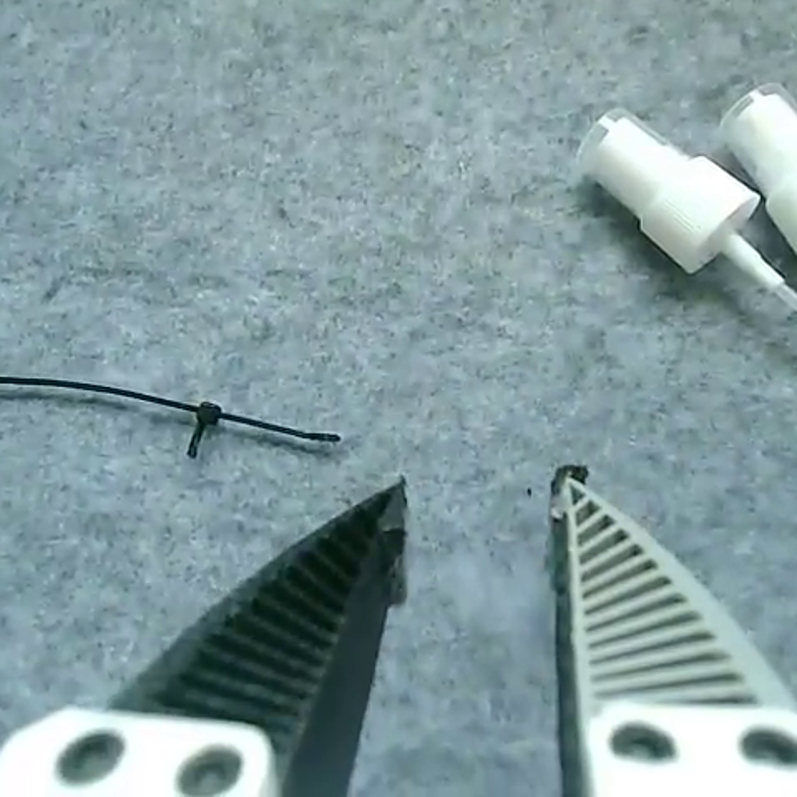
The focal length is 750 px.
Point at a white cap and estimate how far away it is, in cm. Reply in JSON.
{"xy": [688, 203], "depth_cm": 17.3}
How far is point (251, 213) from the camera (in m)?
0.208
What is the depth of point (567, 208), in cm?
19.7
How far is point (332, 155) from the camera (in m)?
0.210
